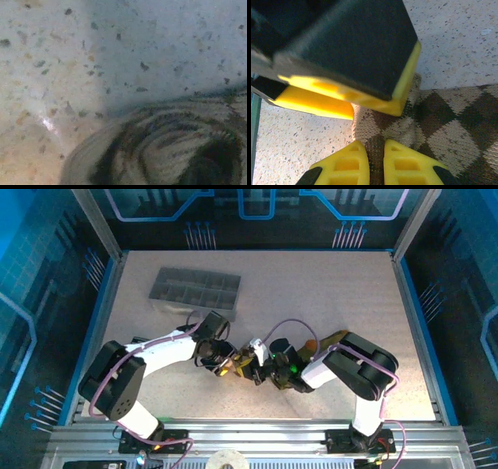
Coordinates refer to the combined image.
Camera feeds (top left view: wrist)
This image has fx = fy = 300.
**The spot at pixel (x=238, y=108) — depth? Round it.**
0.09 meters

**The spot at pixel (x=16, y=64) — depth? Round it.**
0.08 meters

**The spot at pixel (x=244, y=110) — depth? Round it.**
0.09 meters

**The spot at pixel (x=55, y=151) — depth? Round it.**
0.09 meters

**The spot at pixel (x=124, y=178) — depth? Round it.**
0.07 meters

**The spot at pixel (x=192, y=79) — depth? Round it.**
0.09 meters

